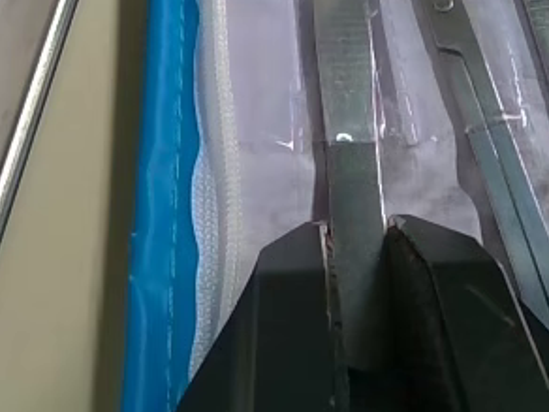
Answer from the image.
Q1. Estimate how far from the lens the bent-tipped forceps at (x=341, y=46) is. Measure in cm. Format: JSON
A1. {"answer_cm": 11.8}

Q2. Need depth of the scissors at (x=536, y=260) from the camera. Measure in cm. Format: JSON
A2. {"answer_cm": 9.9}

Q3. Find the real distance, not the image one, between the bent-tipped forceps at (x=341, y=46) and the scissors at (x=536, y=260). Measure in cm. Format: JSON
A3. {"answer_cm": 4.5}

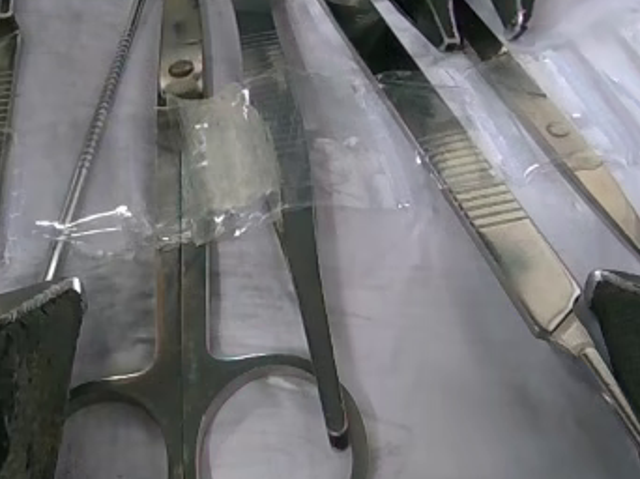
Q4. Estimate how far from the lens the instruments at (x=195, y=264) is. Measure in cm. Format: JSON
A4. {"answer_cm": 10.7}

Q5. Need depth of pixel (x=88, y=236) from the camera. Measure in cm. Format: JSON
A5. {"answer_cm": 10.8}

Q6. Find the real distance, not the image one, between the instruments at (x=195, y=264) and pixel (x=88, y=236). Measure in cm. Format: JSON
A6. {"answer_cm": 1.7}

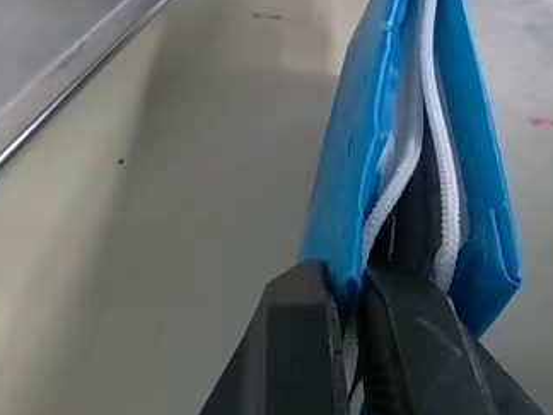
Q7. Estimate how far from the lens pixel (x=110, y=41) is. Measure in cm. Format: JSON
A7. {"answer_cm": 22.1}

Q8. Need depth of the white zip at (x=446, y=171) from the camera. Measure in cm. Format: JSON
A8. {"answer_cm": 10.0}

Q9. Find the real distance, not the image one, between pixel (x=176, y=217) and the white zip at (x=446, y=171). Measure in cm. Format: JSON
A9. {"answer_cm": 9.9}

